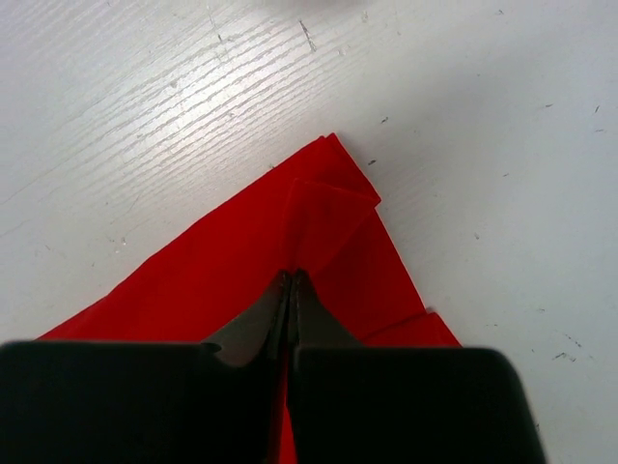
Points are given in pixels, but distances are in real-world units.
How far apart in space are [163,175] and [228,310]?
0.082 meters

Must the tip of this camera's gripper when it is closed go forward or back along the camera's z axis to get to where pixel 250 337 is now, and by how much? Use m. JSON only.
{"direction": "back", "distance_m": 0.068}

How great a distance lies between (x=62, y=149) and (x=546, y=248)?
269mm

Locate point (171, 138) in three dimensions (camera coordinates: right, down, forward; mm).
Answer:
(-70, -50, 191)

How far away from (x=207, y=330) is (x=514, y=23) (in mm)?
228

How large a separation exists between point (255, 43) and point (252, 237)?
3.80 inches

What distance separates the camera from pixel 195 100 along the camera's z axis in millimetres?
186

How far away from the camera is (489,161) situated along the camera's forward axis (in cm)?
20.1

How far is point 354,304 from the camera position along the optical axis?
0.709 feet

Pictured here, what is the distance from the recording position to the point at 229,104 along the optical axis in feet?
0.615

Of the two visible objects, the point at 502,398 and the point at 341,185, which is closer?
the point at 502,398

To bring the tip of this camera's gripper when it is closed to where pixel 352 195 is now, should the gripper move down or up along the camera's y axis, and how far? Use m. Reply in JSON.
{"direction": "up", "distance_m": 0.038}

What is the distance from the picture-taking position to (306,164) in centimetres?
19.6

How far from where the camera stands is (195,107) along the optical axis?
7.37 inches

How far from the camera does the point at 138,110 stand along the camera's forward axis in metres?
0.186

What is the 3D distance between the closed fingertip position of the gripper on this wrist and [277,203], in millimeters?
63

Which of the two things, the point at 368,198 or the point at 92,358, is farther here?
the point at 368,198

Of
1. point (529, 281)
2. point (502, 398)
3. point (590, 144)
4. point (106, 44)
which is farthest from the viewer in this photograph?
point (529, 281)

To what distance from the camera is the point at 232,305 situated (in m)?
0.216

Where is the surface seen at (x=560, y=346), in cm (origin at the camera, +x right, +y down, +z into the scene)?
(15.9, 6.9, 23.6)

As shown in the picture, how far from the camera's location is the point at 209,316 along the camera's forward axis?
0.217 metres

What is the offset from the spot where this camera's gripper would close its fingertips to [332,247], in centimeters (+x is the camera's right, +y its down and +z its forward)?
(1.8, -1.1, 4.6)

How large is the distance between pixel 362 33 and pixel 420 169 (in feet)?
0.241

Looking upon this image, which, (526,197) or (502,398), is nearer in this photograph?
(502,398)

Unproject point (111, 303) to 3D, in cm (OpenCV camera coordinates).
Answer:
(-11.2, 3.7, 21.3)

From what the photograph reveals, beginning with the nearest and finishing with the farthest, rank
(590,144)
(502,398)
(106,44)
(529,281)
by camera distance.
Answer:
(502,398), (106,44), (590,144), (529,281)

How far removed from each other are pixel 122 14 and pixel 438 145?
0.546ft
